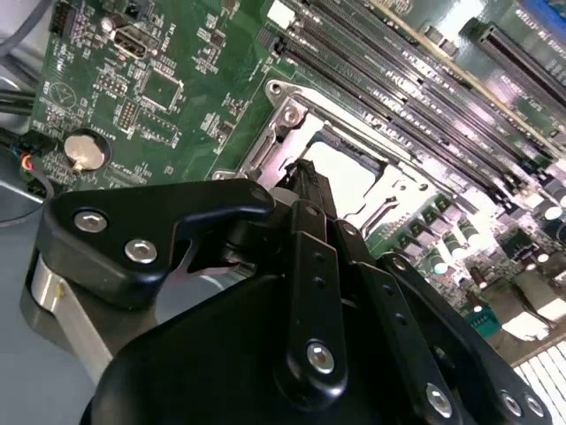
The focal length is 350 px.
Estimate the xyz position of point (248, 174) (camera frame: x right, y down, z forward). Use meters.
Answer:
(-0.018, -0.018, 0.183)

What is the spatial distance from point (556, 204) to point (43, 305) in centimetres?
23.0

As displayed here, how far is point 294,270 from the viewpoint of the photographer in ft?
0.280

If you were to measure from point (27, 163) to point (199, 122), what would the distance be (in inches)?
3.32

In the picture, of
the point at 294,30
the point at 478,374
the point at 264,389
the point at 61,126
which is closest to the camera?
the point at 264,389

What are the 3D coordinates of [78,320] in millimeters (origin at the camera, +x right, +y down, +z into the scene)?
(-41, 22, 71)

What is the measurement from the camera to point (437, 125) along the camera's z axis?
0.553 feet

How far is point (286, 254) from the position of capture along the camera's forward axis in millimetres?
98

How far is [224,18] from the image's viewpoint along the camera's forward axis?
0.485 feet

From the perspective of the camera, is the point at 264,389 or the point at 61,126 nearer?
the point at 264,389

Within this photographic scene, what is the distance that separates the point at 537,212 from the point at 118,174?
236 millimetres

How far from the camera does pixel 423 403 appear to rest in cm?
6.4

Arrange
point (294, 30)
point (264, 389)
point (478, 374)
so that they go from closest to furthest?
point (264, 389)
point (478, 374)
point (294, 30)

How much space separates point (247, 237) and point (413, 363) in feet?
0.194

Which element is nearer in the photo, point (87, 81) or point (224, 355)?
point (224, 355)

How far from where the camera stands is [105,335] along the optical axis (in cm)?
6.7

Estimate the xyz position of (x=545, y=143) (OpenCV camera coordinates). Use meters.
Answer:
(0.126, -0.031, 0.166)

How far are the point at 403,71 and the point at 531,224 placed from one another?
0.125 m

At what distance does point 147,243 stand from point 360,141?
0.125 m

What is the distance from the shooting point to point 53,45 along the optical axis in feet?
0.513

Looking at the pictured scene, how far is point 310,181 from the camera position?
149 mm

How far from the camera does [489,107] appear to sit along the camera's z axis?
0.163 metres

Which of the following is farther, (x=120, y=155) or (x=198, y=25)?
(x=120, y=155)
